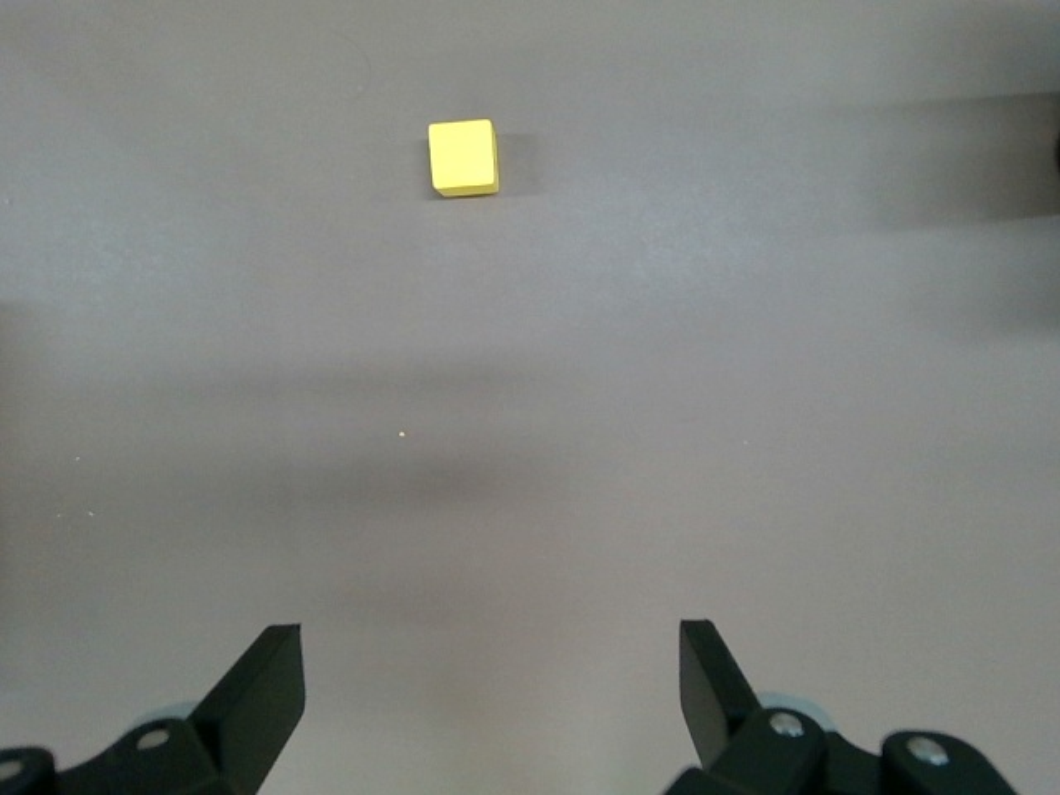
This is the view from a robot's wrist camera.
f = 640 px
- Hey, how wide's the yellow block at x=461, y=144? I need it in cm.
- Roughly 5.1 cm.
